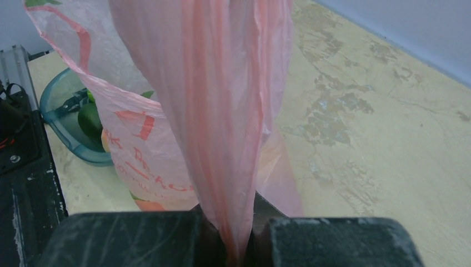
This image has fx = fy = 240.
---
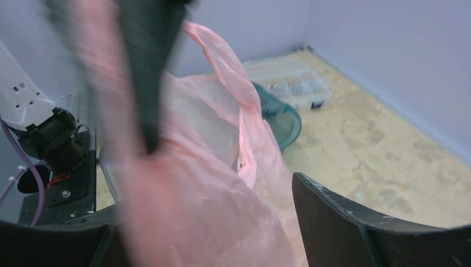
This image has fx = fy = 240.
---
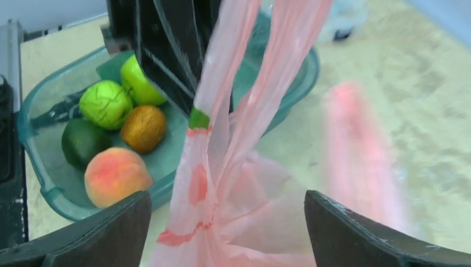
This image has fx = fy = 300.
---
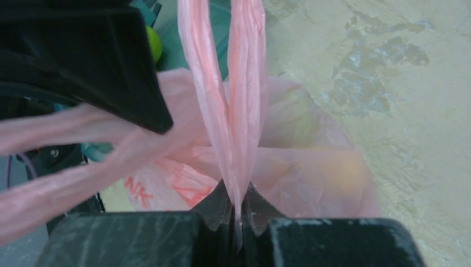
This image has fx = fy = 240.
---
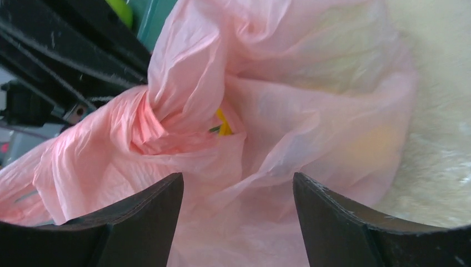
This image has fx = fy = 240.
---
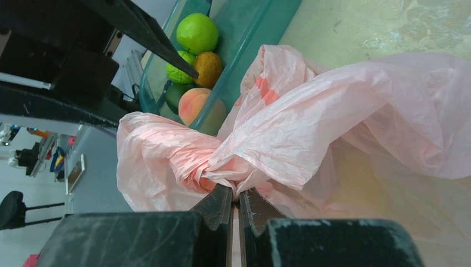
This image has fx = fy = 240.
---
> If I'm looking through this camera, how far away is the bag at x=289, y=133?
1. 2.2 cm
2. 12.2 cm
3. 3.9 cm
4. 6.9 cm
2.
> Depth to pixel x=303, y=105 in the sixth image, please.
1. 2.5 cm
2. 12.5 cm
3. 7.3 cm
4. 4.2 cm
2.
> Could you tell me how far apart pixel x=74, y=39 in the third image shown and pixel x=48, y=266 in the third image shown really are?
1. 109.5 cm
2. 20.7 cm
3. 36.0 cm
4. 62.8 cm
4.
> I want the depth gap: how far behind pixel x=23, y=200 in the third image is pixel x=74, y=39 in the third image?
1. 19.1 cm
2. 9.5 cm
1.
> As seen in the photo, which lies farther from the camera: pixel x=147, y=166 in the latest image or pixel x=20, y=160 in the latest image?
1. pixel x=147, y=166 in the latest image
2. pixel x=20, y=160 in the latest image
2.
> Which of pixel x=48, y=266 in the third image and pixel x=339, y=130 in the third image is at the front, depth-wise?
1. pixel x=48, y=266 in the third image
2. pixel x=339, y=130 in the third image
1.
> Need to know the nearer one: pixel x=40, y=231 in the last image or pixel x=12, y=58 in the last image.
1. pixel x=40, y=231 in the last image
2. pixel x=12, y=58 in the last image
2.
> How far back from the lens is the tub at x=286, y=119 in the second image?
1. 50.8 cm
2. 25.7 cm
1.
